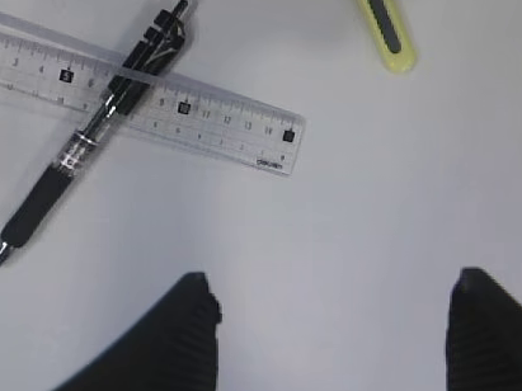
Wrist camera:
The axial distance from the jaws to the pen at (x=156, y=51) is 17.4 cm.
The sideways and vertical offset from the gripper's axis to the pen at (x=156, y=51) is 7.3 cm left and 0.2 cm up.
